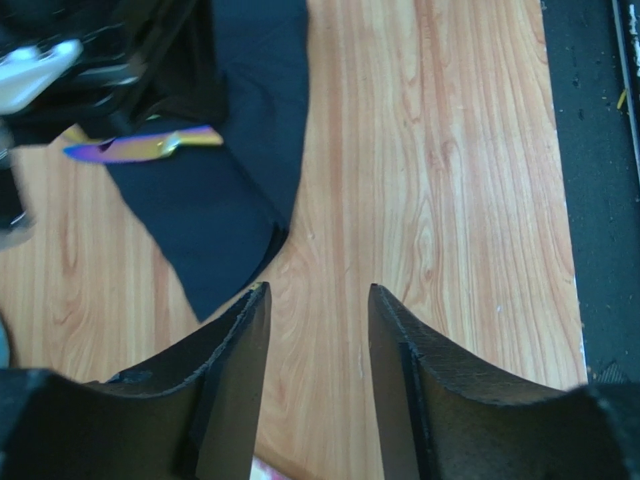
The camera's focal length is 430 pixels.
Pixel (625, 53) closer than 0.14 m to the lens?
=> No.
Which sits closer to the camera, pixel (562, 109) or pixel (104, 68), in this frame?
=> Pixel (104, 68).
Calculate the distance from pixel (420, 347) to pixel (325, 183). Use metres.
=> 0.195 m.
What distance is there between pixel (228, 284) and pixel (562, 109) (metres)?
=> 0.227 m.
